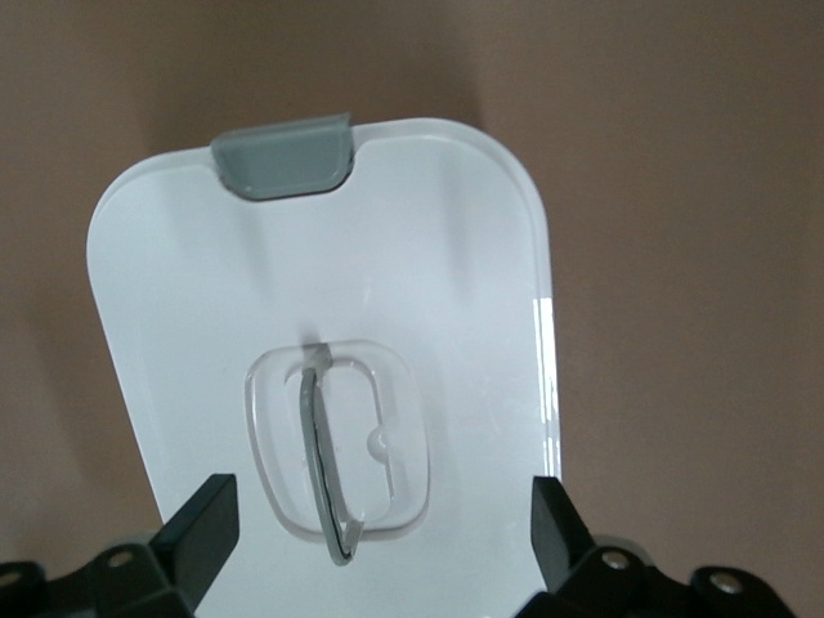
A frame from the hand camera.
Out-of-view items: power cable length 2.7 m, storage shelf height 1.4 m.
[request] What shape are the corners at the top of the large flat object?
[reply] The corners are rounded.
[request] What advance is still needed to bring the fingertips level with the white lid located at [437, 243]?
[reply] The forward distance from the fingertips along the tool axis to the white lid located at [437, 243] is 8.2 cm.
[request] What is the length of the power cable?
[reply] 2.7 m
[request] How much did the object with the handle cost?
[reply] Can't tell from the photo.
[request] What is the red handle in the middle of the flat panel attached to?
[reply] The handle is actually grey, and it is attached to a clear, rounded piece on the panel.
